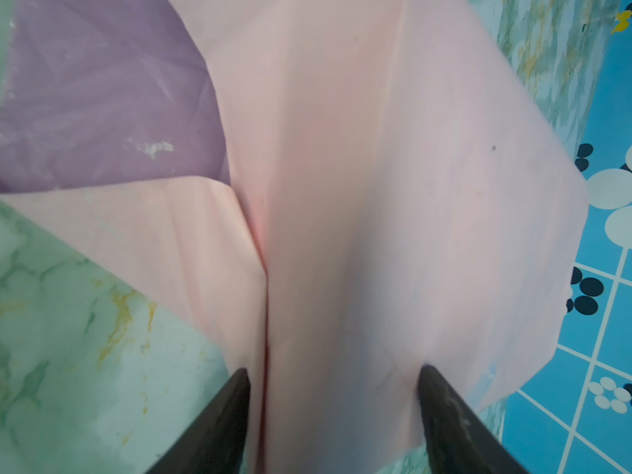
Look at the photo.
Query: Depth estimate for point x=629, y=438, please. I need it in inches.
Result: Point x=629, y=438 sits about 12.9 inches away.
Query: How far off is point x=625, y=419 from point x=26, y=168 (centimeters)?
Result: Estimated: 60.7 centimeters.
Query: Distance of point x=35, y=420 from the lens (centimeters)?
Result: It's 10.3 centimeters away.
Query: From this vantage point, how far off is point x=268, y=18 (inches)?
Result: I'd estimate 3.3 inches.
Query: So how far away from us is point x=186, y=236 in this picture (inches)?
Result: About 4.2 inches.
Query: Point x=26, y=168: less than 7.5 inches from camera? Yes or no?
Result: Yes
